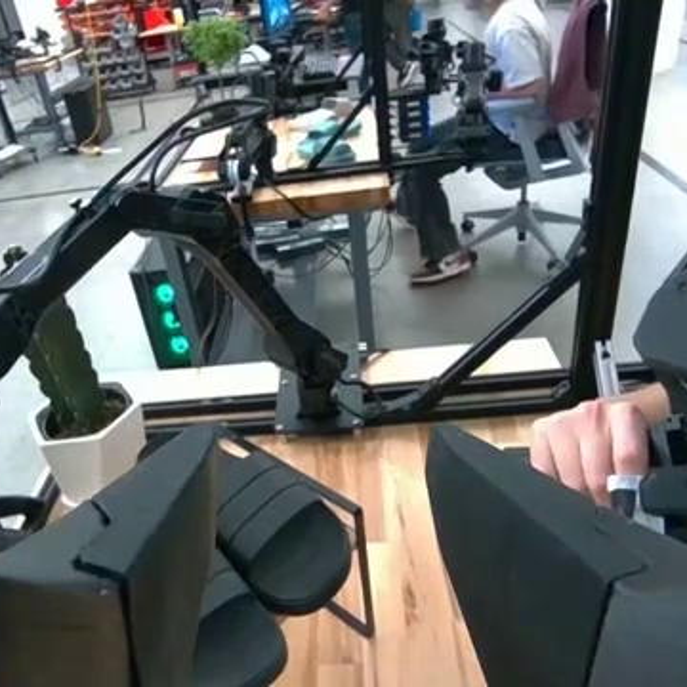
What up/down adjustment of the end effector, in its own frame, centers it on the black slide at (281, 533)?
down: 257 millimeters

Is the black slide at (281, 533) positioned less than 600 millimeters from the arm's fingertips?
yes

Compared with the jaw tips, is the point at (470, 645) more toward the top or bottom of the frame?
bottom

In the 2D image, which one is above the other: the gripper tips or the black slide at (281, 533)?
the gripper tips

